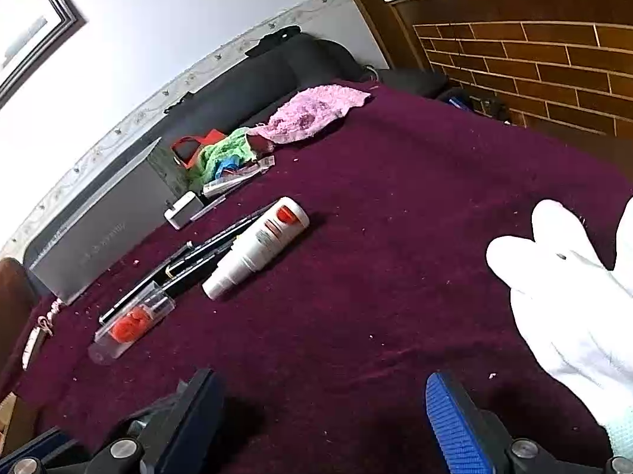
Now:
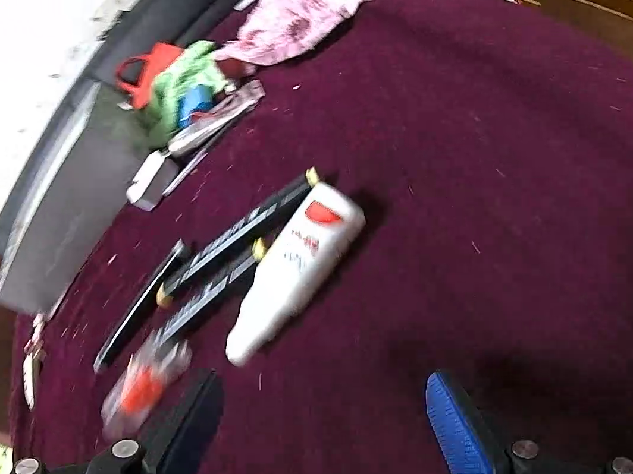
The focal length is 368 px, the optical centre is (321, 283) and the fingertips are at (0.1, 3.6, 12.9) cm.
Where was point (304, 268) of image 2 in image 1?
[265, 242]
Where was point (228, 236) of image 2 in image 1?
[224, 233]
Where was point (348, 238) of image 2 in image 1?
[296, 229]
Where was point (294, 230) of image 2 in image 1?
[264, 221]
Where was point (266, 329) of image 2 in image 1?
[233, 273]
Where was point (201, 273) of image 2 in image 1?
[199, 255]
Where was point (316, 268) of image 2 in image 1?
[273, 245]
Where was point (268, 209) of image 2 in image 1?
[254, 219]
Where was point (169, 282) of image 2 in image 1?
[174, 263]
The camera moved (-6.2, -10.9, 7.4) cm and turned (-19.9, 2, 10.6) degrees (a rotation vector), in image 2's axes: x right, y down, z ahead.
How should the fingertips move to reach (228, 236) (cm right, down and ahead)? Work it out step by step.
In image 1: (224, 233)
Lens distortion: small
Corrected for the turn = (224, 233) rotated by (19.9, -2, -10.6) degrees = (177, 113)
Shift in y = 113 - 236 = -123 px
Pixels from centre = 113 - 283 = -170 px
Depth = (focal length × move down - pixels from centre × move ahead) / shift = (368 × (-10.9) - (-170) × 7.4) / (-123) = (-4011.2 - (-1258)) / (-123) = -2753.2 / (-123) = 22.4 cm
Right of the camera = (x - centre x) × depth / focal length = (228 - 321) × 22.4 / 368 = -5.7 cm
Down from the camera = (y - centre y) × depth / focal length = (236 - 283) × 22.4 / 368 = -2.9 cm
Offset = (right, down, depth) - fingertips = (-5.7, -2.9, 22.4) - (0.1, 3.6, 12.9) = (-5.8, -6.5, 9.5) cm
Between the fingers? no
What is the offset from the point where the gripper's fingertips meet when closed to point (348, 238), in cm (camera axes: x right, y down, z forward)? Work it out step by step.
In image 1: (296, 229)
Lens distortion: small
Corrected for the turn = (296, 229) rotated by (19.9, -2, -10.6) degrees = (256, 94)
Shift in y = 94 - 238 = -144 px
Pixels from centre = 94 - 283 = -189 px
Depth = (focal length × move down - pixels from centre × move ahead) / shift = (368 × (-10.9) - (-189) × 7.4) / (-144) = (-4011.2 - (-1398.6)) / (-144) = -2612.6 / (-144) = 18.1 cm
Right of the camera = (x - centre x) × depth / focal length = (348 - 321) × 18.1 / 368 = 1.3 cm
Down from the camera = (y - centre y) × depth / focal length = (238 - 283) × 18.1 / 368 = -2.2 cm
Offset = (right, down, depth) - fingertips = (1.3, -2.2, 18.1) - (0.1, 3.6, 12.9) = (1.2, -5.8, 5.2) cm
Between the fingers? no
